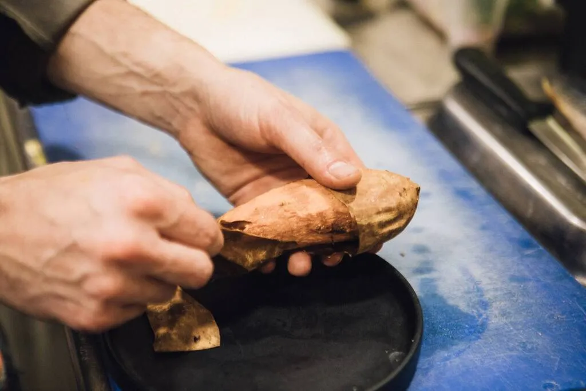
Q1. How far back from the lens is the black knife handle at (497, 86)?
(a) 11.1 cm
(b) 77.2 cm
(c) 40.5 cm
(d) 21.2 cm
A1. b

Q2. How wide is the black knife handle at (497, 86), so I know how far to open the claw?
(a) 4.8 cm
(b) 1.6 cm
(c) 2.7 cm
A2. c

